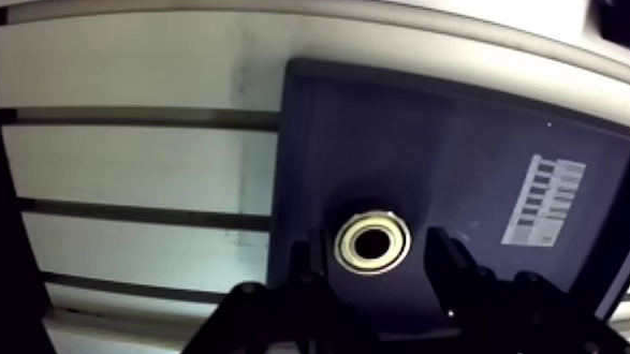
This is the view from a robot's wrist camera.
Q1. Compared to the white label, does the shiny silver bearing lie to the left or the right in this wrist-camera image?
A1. Left

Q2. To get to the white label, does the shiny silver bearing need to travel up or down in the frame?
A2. Up

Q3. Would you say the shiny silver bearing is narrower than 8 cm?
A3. Yes

